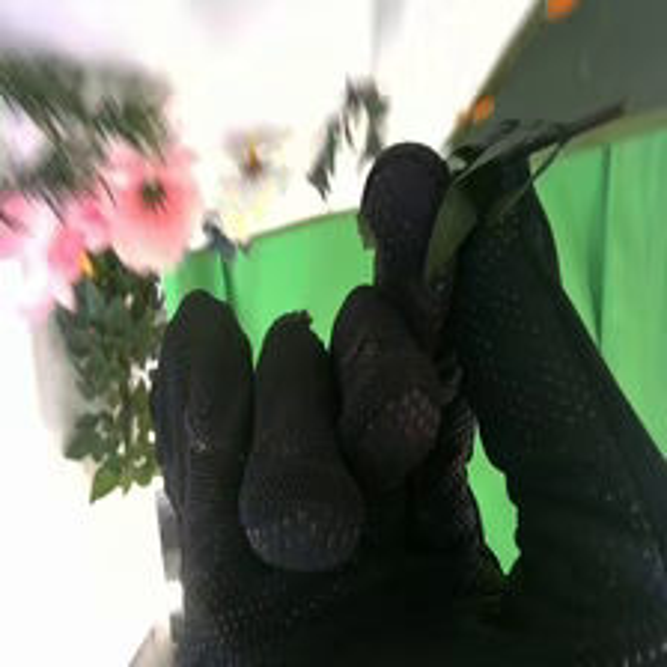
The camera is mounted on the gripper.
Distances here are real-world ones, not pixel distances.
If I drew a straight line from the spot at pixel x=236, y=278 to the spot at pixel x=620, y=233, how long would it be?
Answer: 1.37 m
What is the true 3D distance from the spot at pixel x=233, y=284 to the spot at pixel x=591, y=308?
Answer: 1.30 m
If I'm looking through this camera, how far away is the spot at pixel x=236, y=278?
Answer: 1.35 m
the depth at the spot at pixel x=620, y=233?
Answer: 1.11 m
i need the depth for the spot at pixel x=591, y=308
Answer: 1.13 m
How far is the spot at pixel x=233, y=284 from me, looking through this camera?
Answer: 1.36 m
